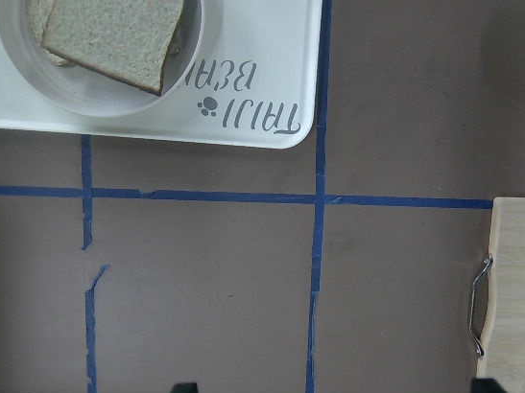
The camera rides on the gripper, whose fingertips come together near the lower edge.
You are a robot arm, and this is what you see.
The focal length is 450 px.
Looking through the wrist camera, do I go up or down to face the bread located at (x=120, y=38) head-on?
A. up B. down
A.
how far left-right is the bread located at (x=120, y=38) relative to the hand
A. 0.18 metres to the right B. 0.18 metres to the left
B.
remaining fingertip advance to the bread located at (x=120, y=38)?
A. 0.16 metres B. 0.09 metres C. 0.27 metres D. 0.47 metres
C.
